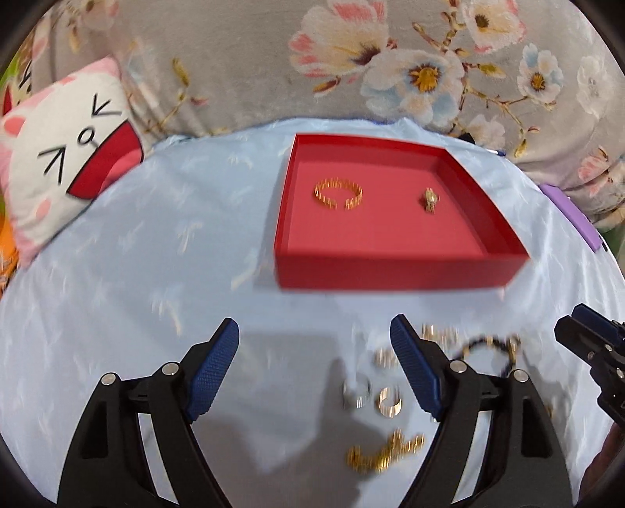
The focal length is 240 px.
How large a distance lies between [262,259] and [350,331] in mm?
105

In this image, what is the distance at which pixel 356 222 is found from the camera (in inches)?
10.22

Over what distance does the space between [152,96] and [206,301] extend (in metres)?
0.486

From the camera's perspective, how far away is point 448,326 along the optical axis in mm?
174

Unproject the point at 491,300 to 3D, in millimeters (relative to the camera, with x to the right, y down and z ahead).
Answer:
(179, 47, 189)

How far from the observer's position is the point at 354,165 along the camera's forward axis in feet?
1.147

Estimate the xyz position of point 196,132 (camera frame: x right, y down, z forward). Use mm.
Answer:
(-259, -270, 439)

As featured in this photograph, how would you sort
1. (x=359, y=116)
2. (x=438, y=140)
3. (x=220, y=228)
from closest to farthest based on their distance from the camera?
1. (x=220, y=228)
2. (x=438, y=140)
3. (x=359, y=116)

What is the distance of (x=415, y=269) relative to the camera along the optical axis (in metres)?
0.173

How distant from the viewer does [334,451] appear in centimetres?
11.0

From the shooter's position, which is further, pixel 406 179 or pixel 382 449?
pixel 406 179

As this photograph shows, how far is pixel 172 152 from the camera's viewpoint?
1.216 feet

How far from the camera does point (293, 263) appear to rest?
17.0cm

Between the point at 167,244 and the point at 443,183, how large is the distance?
39.8cm

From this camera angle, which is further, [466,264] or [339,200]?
[339,200]

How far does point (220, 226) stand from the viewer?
0.827 feet

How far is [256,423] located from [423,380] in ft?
0.362

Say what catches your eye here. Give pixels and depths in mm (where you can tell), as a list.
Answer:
- black bead bracelet [489,342]
- small gold watch [428,199]: 276 mm
- cat-face pillow [66,164]
- grey floral blanket [351,58]: 328 mm
- gold cuff bracelet [338,194]
- red tray [390,269]: 172 mm
